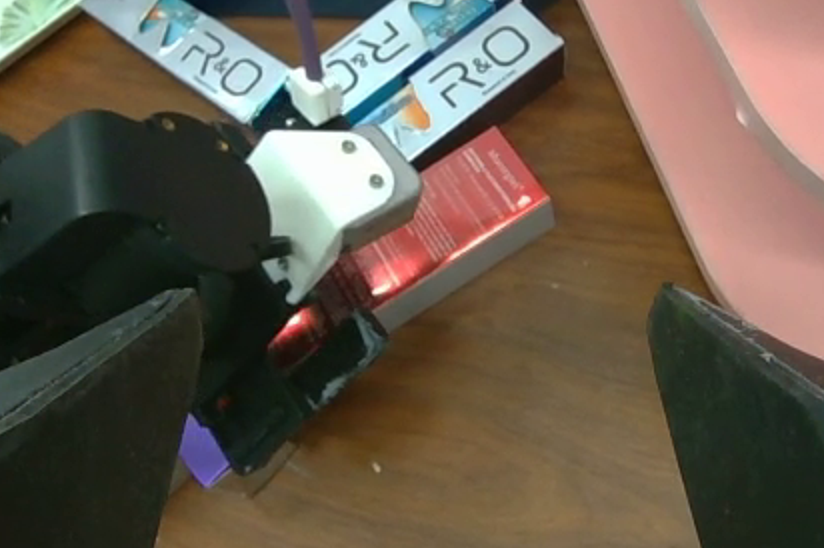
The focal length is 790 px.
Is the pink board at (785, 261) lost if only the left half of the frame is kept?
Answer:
Yes
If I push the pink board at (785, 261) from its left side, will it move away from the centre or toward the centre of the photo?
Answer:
Away from the centre
